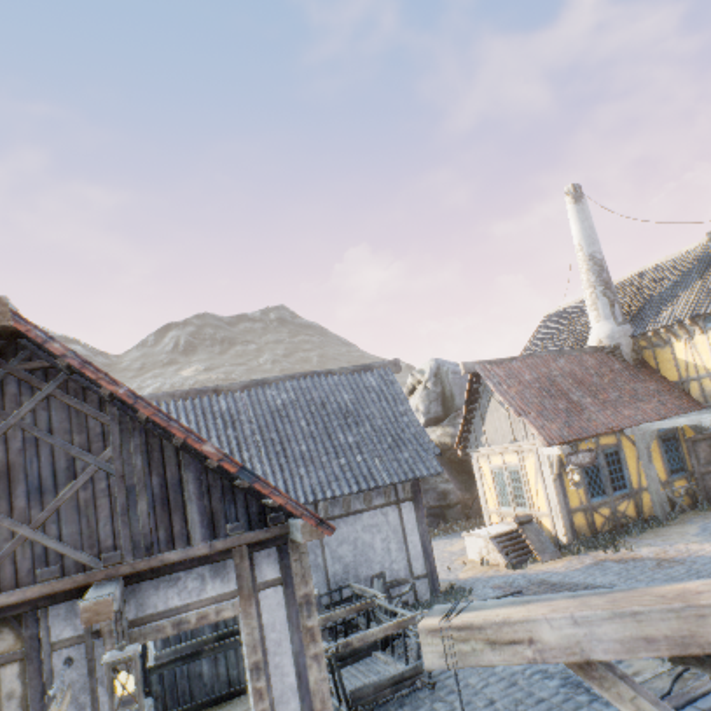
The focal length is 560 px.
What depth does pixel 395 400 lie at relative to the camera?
48.4 ft

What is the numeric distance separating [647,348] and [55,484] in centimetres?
1874

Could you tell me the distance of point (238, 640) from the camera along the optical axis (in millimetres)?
10536

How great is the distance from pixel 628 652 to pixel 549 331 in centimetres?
2557

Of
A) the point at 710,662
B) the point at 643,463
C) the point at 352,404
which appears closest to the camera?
the point at 710,662

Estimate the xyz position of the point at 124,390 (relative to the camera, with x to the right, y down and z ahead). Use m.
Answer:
(-2.42, 0.38, 6.29)

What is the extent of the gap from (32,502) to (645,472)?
15.8 meters

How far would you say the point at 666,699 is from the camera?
6697mm

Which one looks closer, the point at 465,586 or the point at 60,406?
the point at 60,406

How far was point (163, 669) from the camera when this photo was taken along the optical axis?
10.1 meters

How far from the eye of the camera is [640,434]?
53.2 ft

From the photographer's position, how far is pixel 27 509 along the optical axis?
251 inches

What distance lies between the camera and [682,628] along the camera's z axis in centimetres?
205

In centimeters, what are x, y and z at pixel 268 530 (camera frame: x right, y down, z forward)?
(-102, 214, 701)

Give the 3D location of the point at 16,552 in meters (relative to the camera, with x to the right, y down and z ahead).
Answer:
(-3.48, 2.06, 6.27)

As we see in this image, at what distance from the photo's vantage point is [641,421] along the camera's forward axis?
1619 cm

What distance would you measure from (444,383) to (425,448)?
12.1 m

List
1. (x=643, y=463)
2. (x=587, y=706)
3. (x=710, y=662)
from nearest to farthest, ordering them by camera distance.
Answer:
(x=710, y=662) → (x=587, y=706) → (x=643, y=463)

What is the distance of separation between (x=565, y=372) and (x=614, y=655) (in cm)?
1695

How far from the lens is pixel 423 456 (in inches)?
522

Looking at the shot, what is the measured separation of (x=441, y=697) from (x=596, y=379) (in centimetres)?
1251

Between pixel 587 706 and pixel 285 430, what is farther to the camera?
pixel 285 430
